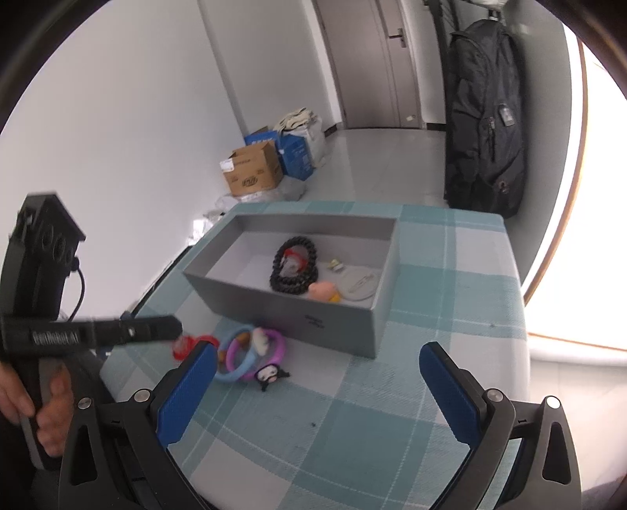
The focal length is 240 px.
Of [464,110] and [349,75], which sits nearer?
[464,110]

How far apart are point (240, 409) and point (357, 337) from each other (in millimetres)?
108

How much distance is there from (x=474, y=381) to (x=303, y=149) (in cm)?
152.6

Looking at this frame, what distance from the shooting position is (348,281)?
23.1cm

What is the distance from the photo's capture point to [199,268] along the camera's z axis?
0.728ft

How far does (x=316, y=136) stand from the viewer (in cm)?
143.4

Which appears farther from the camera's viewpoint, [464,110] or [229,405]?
[464,110]

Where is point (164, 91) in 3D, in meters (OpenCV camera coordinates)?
(-0.718, -0.835, 0.702)

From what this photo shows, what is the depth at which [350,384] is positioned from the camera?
0.162 metres

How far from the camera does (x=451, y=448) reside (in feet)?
0.354

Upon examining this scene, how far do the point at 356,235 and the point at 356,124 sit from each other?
8.331ft

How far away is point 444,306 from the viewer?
18.8 centimetres

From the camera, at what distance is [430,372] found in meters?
0.090

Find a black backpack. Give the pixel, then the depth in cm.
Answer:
(486, 118), 26.6 cm

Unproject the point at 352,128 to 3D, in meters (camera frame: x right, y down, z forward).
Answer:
(0.353, -1.556, 2.253)

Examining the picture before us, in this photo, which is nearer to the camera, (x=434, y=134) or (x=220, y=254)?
(x=220, y=254)

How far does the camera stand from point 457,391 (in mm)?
67

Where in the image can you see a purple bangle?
(270,337)

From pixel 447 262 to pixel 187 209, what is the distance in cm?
117.0
